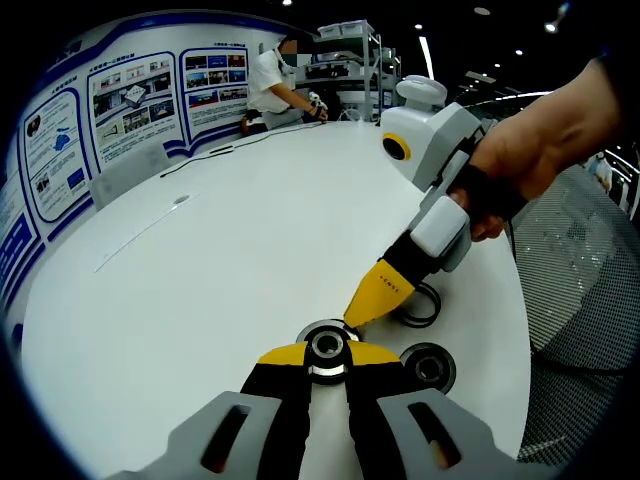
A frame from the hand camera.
What's the depth of the wheel at pixel (327, 345) in this frame (mm)?
=> Seen from the camera, the wheel at pixel (327, 345) lies at a depth of 126 millimetres.
What's the depth of the point at (178, 253) in this frame (mm)?
=> Seen from the camera, the point at (178, 253) lies at a depth of 233 millimetres.
What's the depth of the point at (432, 184) in this frame (mm)?
=> Seen from the camera, the point at (432, 184) lies at a depth of 153 millimetres.
What's the depth of the point at (172, 153) in this frame (mm)?
=> Seen from the camera, the point at (172, 153) lies at a depth of 1570 millimetres.
What's the depth of the point at (167, 107) in this frame (mm)?
=> Seen from the camera, the point at (167, 107) lies at a depth of 1267 millimetres.
What's the depth of the point at (244, 103) in this frame (mm)?
=> Seen from the camera, the point at (244, 103) lies at a depth of 2040 millimetres.
If I'm looking through this camera, how far away is the point at (438, 177) (mm)?
=> The distance between the lens and the point at (438, 177) is 141 millimetres.
The point at (432, 184) is how far from the wheel at pixel (327, 345) (mm)?
=> The point at (432, 184) lies at a distance from the wheel at pixel (327, 345) of about 146 millimetres.
